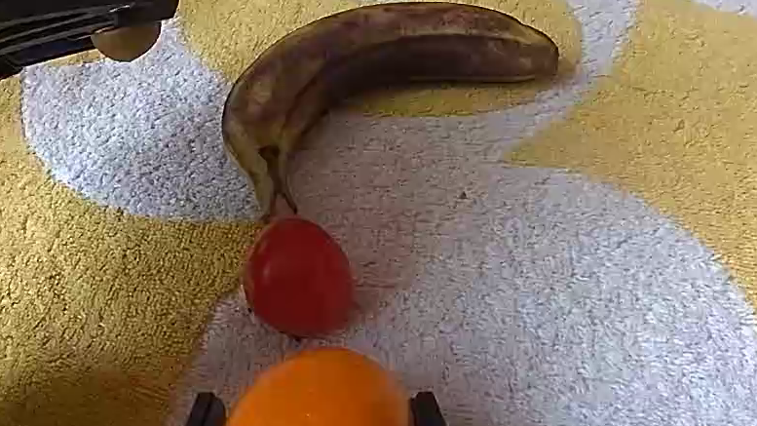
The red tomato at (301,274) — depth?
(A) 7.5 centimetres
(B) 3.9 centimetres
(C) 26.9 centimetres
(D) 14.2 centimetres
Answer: (D) 14.2 centimetres
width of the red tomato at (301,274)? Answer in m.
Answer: 0.030 metres
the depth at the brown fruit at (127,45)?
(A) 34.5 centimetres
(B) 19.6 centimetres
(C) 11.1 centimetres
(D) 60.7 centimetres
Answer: (B) 19.6 centimetres
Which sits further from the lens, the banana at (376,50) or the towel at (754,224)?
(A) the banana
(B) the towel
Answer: (A) the banana
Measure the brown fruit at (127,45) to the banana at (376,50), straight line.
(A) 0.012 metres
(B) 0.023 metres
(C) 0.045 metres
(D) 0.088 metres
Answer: (D) 0.088 metres
